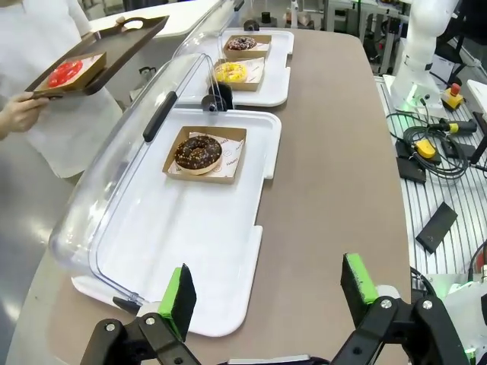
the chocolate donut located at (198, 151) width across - 9.6 centimeters.
